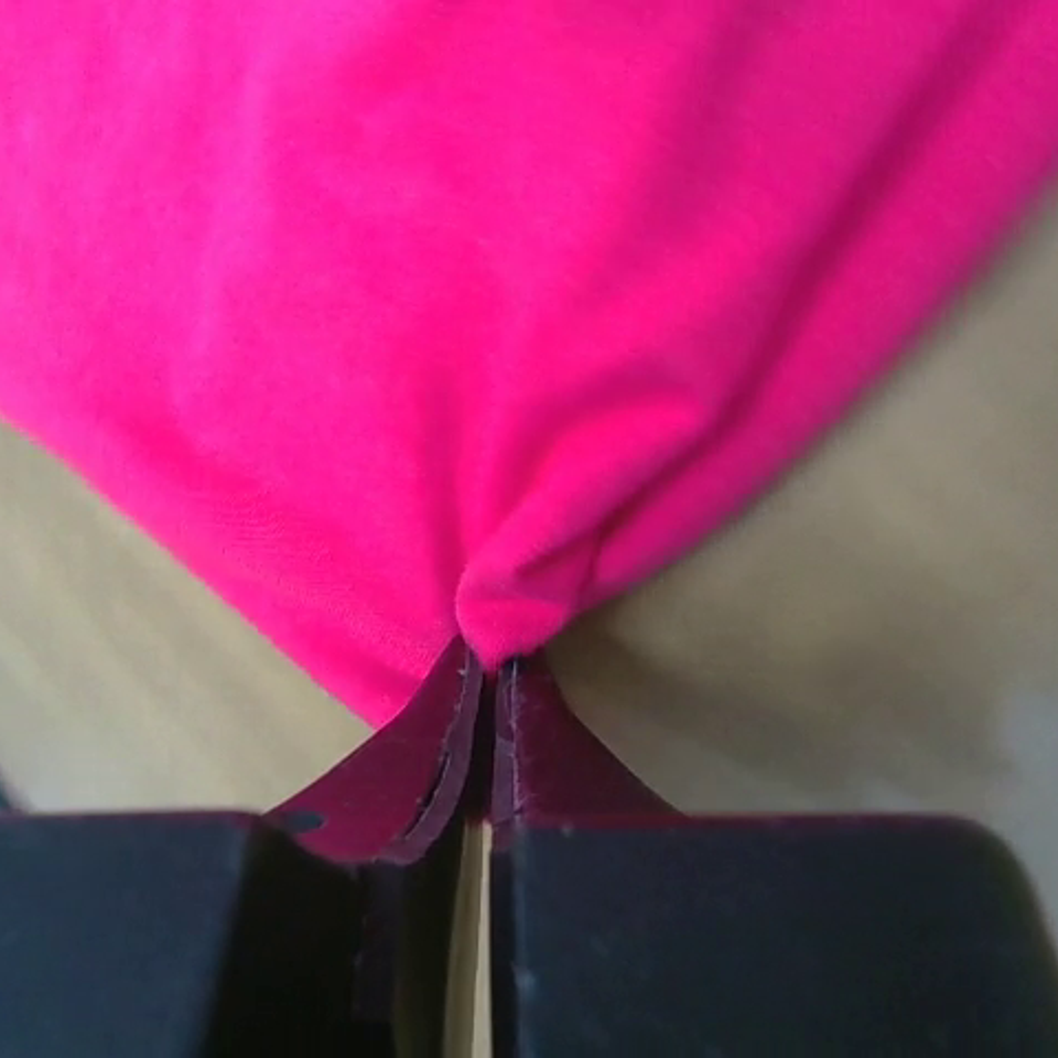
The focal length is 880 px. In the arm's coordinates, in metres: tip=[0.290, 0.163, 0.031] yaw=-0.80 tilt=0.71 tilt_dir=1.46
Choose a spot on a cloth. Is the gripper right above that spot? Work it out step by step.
Cloth: at (426, 309)
Spot straight below the gripper: (509, 637)
Error right in the image ~ -0.009 m
Error up in the image ~ 0.056 m
Image right, in the arm's axes = (cos(yaw), sin(yaw)) = (cos(-0.80), sin(-0.80)) = (0.697, -0.717)
Image up, in the arm's axes = (-sin(yaw), cos(yaw)) = (0.717, 0.697)
Move = error right * image right + error up * image up = -0.009 * (0.697, -0.717) + 0.056 * (0.717, 0.697) = (0.034, 0.045) m
Goal = tip + move = (0.290, 0.163) + (0.034, 0.045) = (0.324, 0.208) m
Length of the move = sqrt(0.034**2 + 0.045**2) = 0.056 m
Lined up (within 0.02 m)? 0.056 >= 0.02, so no
